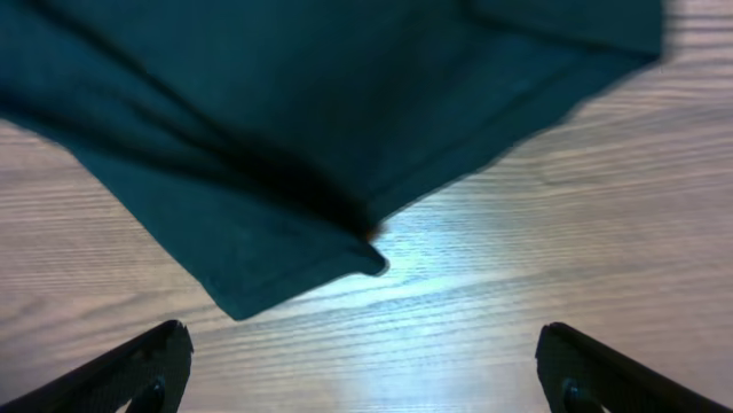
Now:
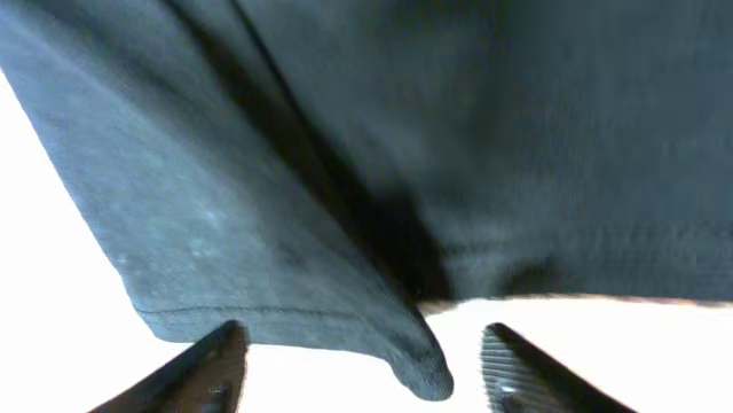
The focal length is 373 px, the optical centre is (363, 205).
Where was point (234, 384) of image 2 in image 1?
on the gripper
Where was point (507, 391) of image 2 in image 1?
on the gripper
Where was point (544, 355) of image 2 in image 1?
on the gripper
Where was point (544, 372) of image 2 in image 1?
on the gripper
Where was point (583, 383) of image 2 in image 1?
on the gripper
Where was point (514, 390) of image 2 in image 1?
on the gripper
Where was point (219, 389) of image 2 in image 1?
on the gripper
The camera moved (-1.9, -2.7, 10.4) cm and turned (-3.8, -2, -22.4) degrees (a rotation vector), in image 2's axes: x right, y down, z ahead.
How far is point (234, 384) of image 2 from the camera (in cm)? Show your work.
Same point in image 1: it moves with the camera, so can't triangulate
Estimated depth ≈ 8.7 cm
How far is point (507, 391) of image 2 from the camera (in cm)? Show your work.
Same point in image 1: it moves with the camera, so can't triangulate
Estimated depth ≈ 8.0 cm
